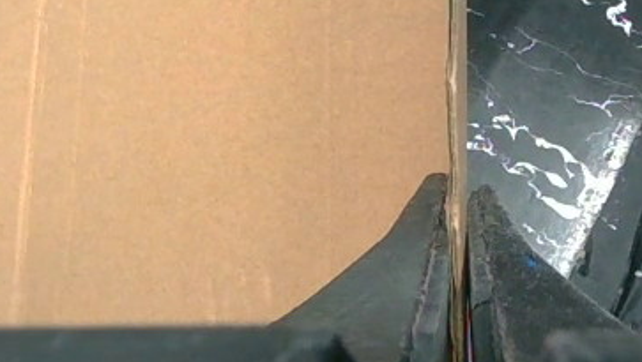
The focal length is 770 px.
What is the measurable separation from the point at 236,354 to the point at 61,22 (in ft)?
0.662

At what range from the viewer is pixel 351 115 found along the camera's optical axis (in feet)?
0.550

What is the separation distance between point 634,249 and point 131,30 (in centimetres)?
37.5

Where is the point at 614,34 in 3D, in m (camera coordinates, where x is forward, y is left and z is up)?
(0.501, -0.204, 0.101)

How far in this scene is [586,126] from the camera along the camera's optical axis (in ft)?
1.603

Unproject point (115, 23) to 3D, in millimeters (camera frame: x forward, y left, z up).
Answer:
(210, 52, 42)

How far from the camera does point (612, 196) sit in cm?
47.9

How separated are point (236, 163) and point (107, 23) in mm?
60

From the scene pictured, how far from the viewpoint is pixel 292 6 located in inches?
7.15

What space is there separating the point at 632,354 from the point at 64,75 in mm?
204

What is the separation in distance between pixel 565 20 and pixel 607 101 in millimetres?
65

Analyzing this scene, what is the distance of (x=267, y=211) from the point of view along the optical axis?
175 mm

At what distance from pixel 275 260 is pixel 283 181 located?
0.057 ft

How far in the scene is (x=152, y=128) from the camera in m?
0.199

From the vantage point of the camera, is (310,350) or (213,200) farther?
(213,200)

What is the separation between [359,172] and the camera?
0.534ft

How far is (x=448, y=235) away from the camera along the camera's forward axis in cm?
11.3

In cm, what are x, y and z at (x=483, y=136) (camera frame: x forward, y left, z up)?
(49.1, -10.6, 2.9)

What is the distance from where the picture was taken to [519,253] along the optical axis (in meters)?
0.101
